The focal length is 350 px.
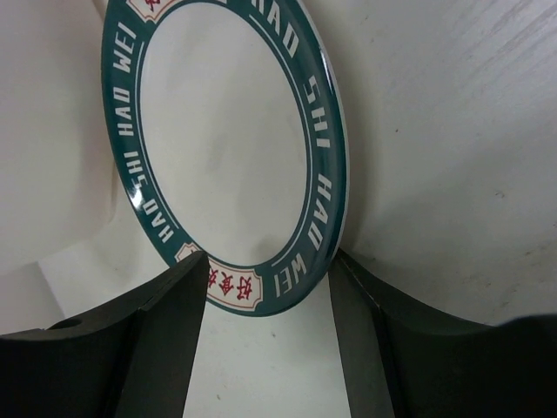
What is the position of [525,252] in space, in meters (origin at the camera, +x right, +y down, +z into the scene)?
(0.071, 0.012, 0.098)

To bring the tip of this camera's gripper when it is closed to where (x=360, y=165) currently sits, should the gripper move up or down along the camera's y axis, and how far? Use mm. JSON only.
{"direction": "up", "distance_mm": 36}

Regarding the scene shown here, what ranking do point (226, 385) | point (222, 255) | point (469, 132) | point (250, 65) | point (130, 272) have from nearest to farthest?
point (469, 132)
point (250, 65)
point (222, 255)
point (226, 385)
point (130, 272)

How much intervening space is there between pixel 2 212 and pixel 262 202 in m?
0.183

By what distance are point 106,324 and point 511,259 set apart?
0.110m

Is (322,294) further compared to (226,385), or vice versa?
(226,385)

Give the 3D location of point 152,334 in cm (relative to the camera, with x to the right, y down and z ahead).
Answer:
(-3.1, 3.0, 8.4)

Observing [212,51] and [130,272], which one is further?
[130,272]

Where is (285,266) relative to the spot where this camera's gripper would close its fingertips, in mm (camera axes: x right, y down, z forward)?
(7, 5, 6)

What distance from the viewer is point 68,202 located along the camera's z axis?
263mm

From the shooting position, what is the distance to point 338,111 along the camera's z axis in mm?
105

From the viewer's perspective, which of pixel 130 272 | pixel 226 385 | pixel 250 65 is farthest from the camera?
pixel 130 272

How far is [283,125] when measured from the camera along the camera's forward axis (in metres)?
0.139

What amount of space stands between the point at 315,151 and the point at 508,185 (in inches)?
2.32

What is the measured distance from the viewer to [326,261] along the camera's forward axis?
129 mm

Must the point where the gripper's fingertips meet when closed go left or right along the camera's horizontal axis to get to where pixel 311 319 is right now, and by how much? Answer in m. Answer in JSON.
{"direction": "right", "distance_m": 0.021}

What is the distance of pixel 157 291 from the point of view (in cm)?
9.5

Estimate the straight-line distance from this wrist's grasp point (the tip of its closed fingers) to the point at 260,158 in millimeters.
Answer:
43

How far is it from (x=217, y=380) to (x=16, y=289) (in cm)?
70.1

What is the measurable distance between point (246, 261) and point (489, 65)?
133 mm

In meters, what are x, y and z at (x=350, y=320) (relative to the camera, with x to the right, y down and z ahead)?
(0.021, 0.032, 0.101)

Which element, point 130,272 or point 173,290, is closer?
point 173,290

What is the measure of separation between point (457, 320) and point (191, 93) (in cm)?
15.3

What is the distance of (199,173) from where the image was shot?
0.188m

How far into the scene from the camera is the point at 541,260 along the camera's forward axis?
9.6 centimetres

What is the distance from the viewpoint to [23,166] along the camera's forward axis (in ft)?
0.698

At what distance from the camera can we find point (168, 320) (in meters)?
0.094
